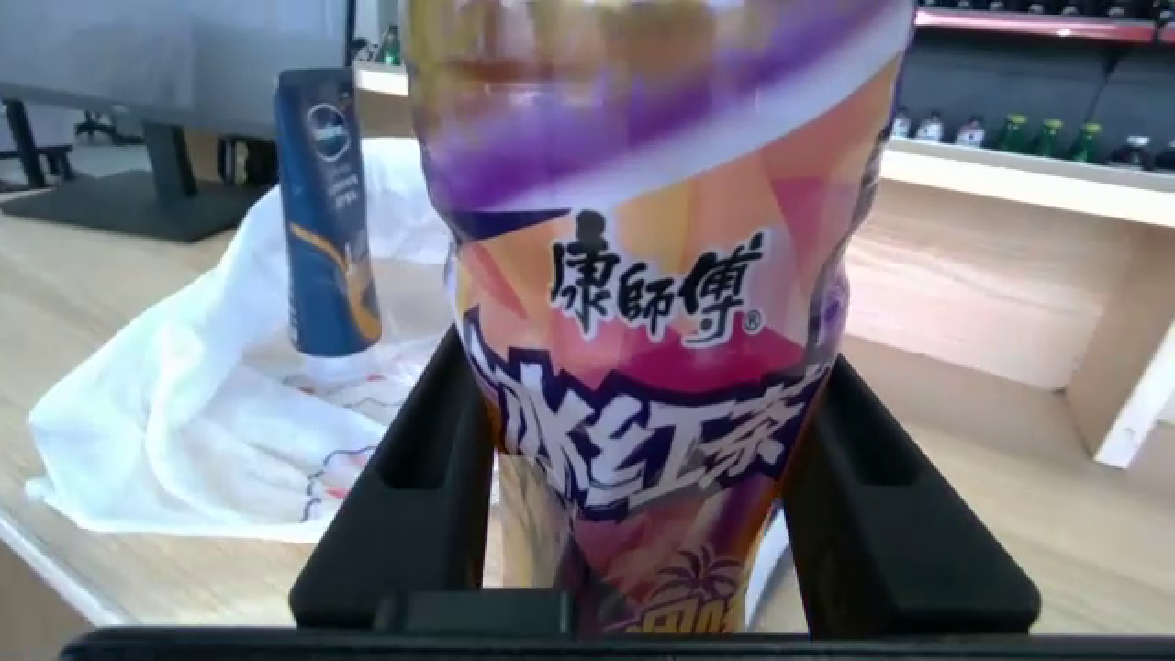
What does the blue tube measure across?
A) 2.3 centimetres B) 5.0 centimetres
B
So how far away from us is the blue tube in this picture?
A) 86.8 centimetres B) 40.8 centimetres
B
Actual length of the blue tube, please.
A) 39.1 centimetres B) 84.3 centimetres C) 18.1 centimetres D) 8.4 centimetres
C
